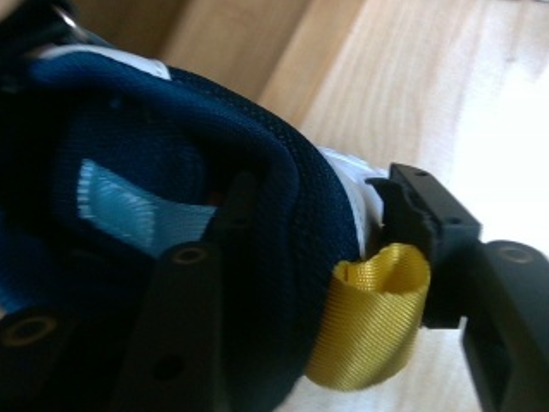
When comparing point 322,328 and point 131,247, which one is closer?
point 322,328

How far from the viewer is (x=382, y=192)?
4.06 inches

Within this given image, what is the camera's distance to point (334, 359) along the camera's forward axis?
76 millimetres

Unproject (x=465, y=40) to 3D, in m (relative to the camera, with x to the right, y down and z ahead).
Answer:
(0.087, -0.075, 0.162)

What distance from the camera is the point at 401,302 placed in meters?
0.072

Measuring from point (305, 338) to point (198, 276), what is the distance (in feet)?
0.085

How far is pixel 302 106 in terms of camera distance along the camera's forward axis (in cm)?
17.6

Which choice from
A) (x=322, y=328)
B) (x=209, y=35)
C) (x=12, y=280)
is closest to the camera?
(x=322, y=328)

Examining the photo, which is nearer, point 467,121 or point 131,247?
point 131,247

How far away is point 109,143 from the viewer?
11.4 cm

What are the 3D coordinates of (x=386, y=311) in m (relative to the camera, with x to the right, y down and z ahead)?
(0.022, 0.021, 0.072)

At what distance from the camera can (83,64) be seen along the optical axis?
105 millimetres

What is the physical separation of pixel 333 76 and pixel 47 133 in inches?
4.65

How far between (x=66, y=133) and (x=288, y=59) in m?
0.103

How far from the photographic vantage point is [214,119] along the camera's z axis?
0.104 metres

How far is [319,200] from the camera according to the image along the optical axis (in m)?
0.088

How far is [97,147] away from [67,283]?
0.132 feet

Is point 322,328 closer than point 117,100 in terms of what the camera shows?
Yes

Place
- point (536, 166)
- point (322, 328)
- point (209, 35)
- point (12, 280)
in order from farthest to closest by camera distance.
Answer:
point (209, 35), point (536, 166), point (12, 280), point (322, 328)

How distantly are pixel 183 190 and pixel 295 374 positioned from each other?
6.3 cm

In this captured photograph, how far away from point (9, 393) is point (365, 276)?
60mm

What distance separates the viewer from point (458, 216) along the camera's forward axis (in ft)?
0.261

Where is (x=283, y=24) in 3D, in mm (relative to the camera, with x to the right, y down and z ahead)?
(4, -86, 178)
